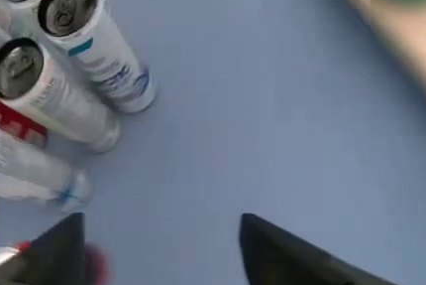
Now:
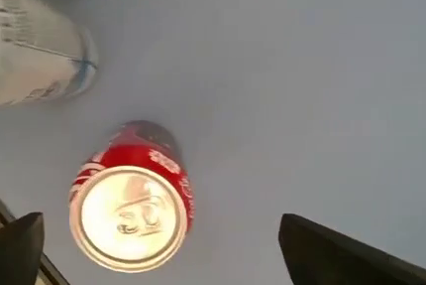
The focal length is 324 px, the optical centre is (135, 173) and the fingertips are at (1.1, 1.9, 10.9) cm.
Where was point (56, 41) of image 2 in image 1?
[38, 176]
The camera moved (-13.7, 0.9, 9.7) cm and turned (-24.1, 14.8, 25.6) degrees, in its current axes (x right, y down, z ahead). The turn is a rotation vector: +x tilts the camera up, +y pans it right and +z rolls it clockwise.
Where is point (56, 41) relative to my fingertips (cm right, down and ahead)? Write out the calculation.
In image 1: (38, 176)
Lens distortion: small
Corrected for the turn = (38, 176) rotated by (24.1, -14.8, -25.6) degrees = (-91, 101)
Shift in x = -91 - 56 = -147 px
Pixels from centre = -91 - 135 = -226 px
Depth = (focal length · move right - pixels from centre · move ahead) / shift = (324 · (-13.7) - (-226) · 9.7) / (-147) = (-4438.8 - (-2192.2)) / (-147) = -2246.6 / (-147) = 15.3 cm
Right of the camera = (x - centre x) · depth / focal length = (56 - 135) · 15.3 / 324 = -3.7 cm
Down from the camera = (y - centre y) · depth / focal length = (41 - 173) · 15.3 / 324 = -6.2 cm
From the fingertips = (right, down, depth) - fingertips = (-3.7, -6.2, 15.3) - (1.1, 1.9, 10.9) = (-4.8, -8.1, 4.4) cm
Between the fingers? no
